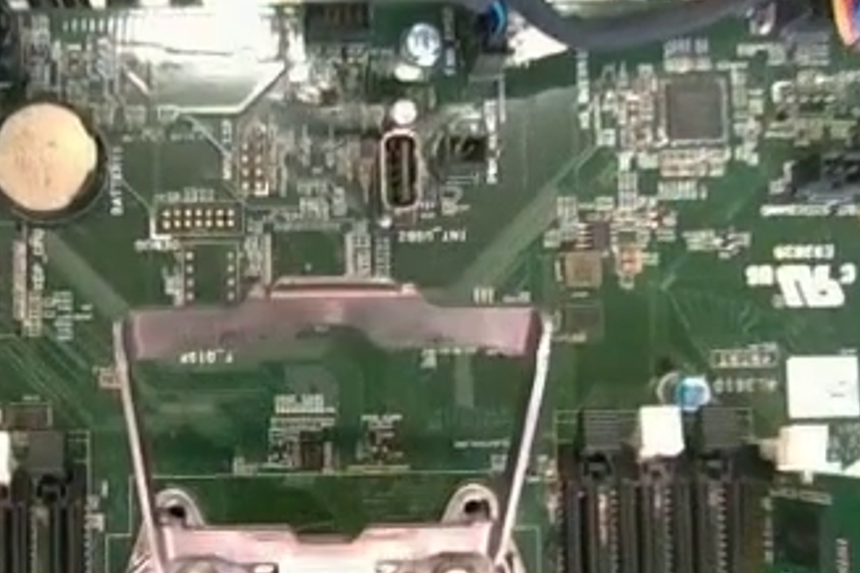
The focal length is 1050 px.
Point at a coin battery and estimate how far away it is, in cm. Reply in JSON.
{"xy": [43, 153], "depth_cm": 19.1}
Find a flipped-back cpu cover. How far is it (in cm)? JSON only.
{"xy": [327, 311], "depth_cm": 19.4}
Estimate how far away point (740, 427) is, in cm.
19.3
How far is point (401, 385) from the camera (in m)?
0.195
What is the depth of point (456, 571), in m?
0.186
